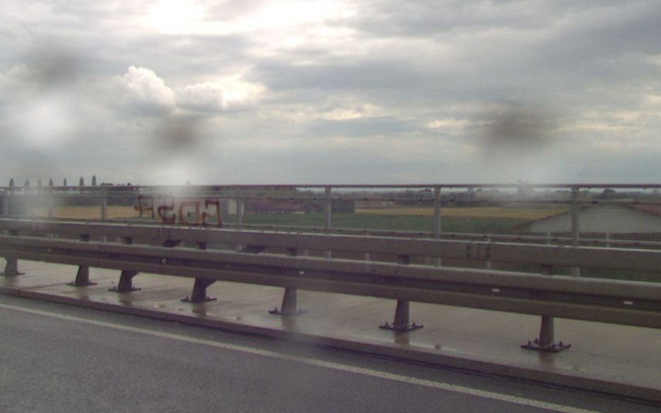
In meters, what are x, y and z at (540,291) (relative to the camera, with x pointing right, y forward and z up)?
(1.61, 6.22, -0.64)

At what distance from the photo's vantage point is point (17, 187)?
53.5ft

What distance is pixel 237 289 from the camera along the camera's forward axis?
9585 mm

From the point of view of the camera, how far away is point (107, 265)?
915cm

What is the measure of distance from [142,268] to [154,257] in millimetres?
216

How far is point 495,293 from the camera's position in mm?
6390

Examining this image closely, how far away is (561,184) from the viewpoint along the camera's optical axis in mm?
9661

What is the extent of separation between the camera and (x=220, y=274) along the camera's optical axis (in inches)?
321

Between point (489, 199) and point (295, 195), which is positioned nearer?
point (489, 199)

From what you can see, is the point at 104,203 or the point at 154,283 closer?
the point at 154,283

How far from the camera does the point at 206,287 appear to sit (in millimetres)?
8756

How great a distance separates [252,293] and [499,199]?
3.38 metres

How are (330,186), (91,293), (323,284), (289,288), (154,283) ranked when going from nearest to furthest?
(323,284)
(289,288)
(91,293)
(154,283)
(330,186)

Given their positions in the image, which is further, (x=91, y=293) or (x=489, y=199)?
(x=489, y=199)

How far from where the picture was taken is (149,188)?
13884 millimetres

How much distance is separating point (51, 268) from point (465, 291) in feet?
25.5

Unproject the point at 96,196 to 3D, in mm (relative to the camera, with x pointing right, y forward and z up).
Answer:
(-4672, 14775, 181)

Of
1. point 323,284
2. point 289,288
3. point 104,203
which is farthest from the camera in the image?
point 104,203

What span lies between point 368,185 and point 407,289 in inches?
177

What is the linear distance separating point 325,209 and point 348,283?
4.31 meters

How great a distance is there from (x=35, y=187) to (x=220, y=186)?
549cm

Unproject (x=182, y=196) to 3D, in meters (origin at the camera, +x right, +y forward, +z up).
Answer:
(-2.62, 13.33, 0.17)

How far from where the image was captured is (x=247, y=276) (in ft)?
26.0
